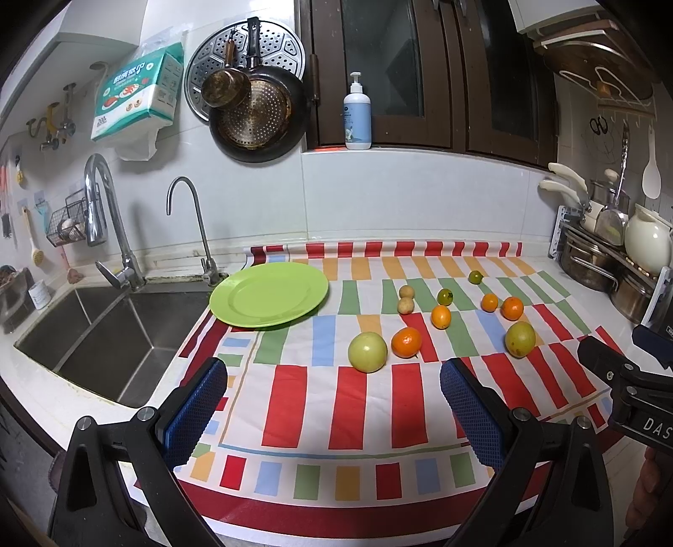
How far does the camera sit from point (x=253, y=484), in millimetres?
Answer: 183 mm
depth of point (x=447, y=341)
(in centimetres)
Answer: 34.3 cm
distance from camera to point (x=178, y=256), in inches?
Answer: 24.6 in
